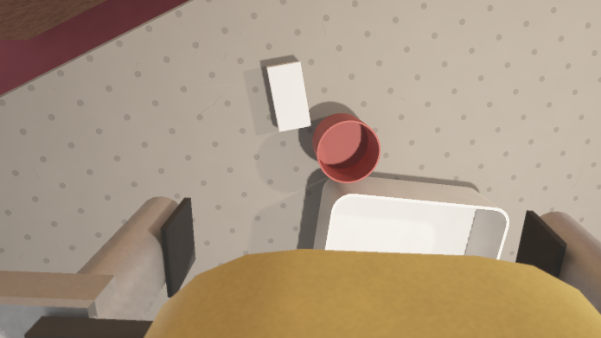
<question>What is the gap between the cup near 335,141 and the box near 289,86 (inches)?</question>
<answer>0.3</answer>
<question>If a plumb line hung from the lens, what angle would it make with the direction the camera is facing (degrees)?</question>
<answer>18</answer>
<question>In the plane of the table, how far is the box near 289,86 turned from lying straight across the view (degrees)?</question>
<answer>80</answer>
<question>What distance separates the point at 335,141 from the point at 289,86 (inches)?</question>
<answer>3.0</answer>
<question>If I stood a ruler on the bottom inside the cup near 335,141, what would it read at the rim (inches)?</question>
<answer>1.6</answer>
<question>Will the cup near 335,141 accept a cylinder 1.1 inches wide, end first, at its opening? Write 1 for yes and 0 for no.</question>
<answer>1</answer>
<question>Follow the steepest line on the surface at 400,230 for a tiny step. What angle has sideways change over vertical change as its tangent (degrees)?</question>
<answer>90</answer>
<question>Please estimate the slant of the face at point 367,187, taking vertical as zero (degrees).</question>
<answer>0</answer>
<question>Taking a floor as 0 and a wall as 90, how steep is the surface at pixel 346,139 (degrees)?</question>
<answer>0</answer>
